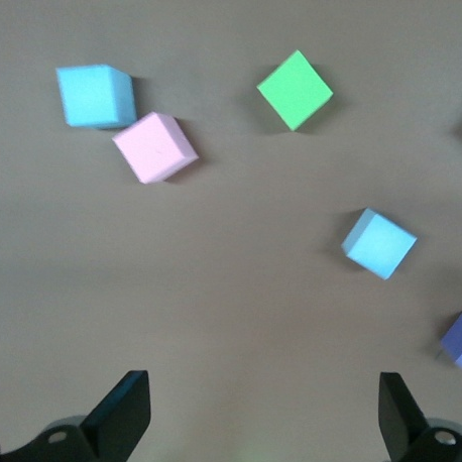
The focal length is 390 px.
width of the green block at (x=296, y=90)? Use a full sentence.
The width of the green block at (x=296, y=90) is 60 mm.
